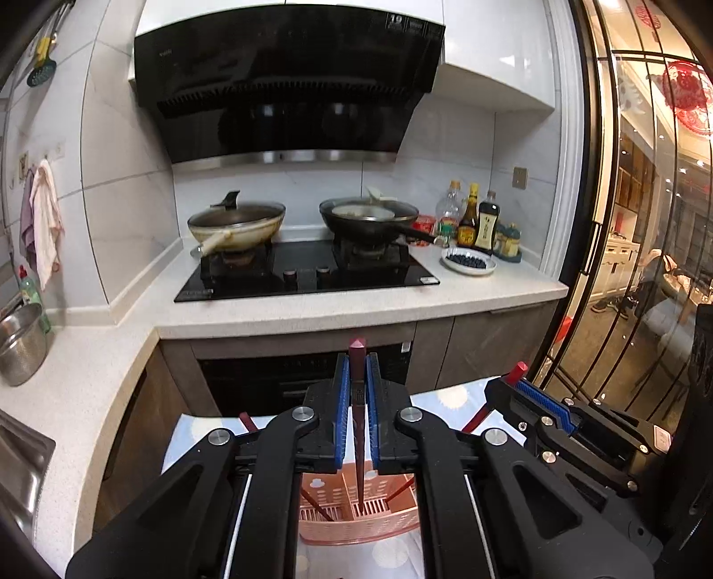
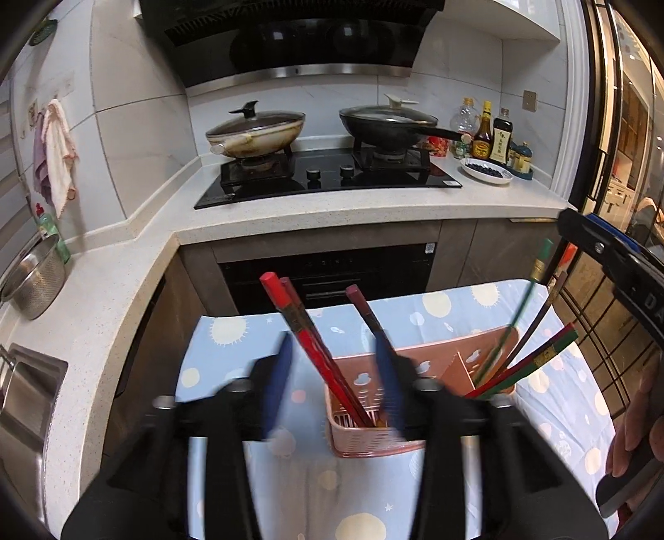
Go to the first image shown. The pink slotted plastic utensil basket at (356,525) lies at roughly 18.0 centimetres from the camera.
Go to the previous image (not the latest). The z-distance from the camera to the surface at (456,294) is 72.9 centimetres.
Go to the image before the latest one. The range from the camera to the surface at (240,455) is 6.2 centimetres.
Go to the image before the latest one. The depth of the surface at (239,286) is 71.4 centimetres.
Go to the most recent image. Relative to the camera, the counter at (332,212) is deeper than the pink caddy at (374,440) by 37.4 centimetres.
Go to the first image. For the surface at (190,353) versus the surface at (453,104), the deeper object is the surface at (453,104).
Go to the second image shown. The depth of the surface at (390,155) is 76.1 centimetres.
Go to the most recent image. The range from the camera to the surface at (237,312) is 74.7 centimetres.
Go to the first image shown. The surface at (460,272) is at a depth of 86.7 centimetres.
